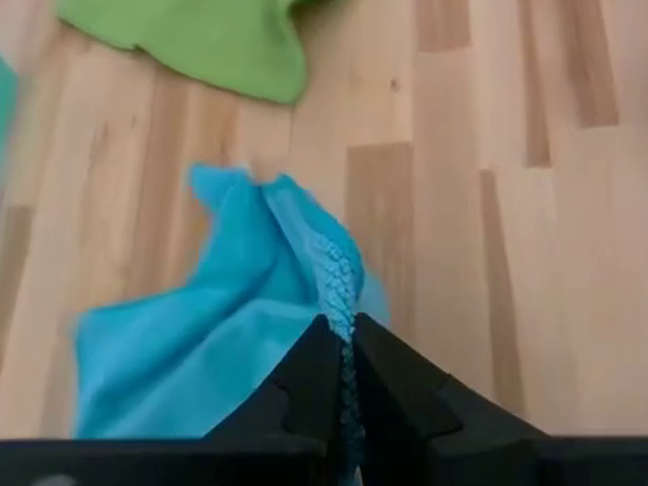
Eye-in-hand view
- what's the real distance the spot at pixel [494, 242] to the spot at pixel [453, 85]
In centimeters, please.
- 12.0 cm
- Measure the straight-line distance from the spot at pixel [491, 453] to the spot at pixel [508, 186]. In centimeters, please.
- 31.9 cm
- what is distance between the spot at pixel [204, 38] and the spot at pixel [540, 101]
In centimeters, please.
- 26.9 cm
